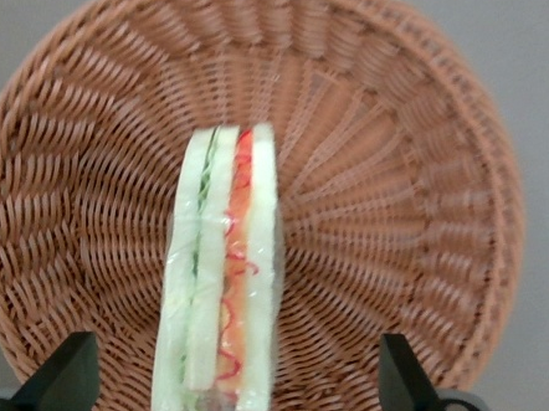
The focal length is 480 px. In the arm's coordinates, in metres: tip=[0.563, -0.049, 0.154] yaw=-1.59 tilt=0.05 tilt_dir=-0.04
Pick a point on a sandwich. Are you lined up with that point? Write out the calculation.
Sandwich: pixel (225, 281)
Going straight down, the gripper lands at: (248, 297)
Offset right in the image ~ -0.010 m
Offset up in the image ~ 0.006 m
Image right, in the arm's axes = (cos(yaw), sin(yaw)) = (cos(-1.59), sin(-1.59)) = (-0.019, -1.000)
Image up, in the arm's axes = (-sin(yaw), cos(yaw)) = (1.000, -0.019)
Move = offset right * image right + offset up * image up = -0.010 * (-0.019, -1.000) + 0.006 * (1.000, -0.019) = (0.006, 0.010) m
New position = tip + move = (0.563, -0.049) + (0.006, 0.010) = (0.569, -0.039) m
Length of the move = sqrt(0.006**2 + 0.010**2) = 0.012 m
Lined up (within 0.02 m)? 0.012 < 0.02, so yes
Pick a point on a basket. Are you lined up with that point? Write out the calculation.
Basket: pixel (424, 191)
Going straight down, the gripper lands at: (248, 297)
Offset right in the image ~ 0.100 m
Offset up in the image ~ 0.034 m
Image right, in the arm's axes = (cos(yaw), sin(yaw)) = (cos(-1.59), sin(-1.59)) = (-0.019, -1.000)
Image up, in the arm's axes = (-sin(yaw), cos(yaw)) = (1.000, -0.019)
Move = offset right * image right + offset up * image up = 0.100 * (-0.019, -1.000) + 0.034 * (1.000, -0.019) = (0.032, -0.101) m
New position = tip + move = (0.563, -0.049) + (0.032, -0.101) = (0.595, -0.150) m
Length of the move = sqrt(0.032**2 + (-0.101)**2) = 0.106 m
Lined up (within 0.02 m)? 0.106 >= 0.02, so no
